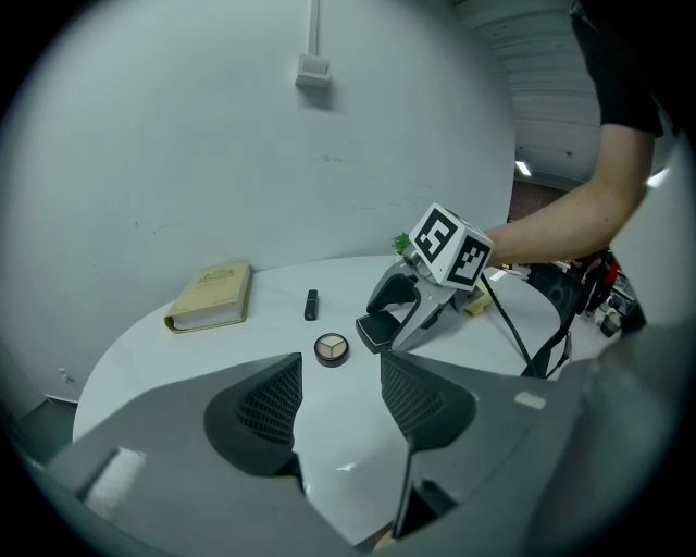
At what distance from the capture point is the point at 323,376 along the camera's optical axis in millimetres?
195

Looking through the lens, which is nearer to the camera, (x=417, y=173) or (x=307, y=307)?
(x=307, y=307)

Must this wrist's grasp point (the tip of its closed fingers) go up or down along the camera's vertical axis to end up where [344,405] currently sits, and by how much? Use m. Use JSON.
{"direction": "down", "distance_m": 0.097}

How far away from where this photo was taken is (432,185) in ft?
2.066

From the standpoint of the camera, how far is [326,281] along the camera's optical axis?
42.1 centimetres

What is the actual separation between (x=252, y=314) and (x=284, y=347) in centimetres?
11.5

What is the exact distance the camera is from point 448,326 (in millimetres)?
268

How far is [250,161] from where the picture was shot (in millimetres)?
340

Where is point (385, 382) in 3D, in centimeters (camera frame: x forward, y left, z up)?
(9.0, -2.6, -6.7)

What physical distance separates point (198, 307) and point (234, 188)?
1.012 feet

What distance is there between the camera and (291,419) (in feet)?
0.251

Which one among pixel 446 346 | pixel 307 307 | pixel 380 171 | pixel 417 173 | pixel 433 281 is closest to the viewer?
pixel 433 281

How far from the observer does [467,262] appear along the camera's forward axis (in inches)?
6.00

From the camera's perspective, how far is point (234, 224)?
38.9cm

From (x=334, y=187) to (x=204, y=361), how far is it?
52.6 cm

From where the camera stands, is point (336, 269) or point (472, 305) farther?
point (336, 269)

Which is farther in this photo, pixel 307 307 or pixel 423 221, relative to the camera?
pixel 307 307

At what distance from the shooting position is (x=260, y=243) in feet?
1.447

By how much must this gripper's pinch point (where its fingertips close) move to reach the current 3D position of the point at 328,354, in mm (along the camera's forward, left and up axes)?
(100, 29, -53)

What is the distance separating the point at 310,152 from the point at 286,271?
352 mm

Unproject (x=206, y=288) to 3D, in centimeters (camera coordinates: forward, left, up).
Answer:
(29.3, 29.8, -2.7)

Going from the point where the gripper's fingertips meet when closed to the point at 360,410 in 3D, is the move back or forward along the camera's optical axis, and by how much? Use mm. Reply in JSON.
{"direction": "forward", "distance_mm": 45}

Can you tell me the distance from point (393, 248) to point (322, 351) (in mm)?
559

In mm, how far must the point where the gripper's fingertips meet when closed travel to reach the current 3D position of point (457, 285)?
138

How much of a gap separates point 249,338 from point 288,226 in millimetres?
331

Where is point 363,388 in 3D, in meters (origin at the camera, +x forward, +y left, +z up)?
(0.180, -0.025, -0.141)

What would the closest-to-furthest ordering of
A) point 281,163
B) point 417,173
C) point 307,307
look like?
point 307,307, point 281,163, point 417,173
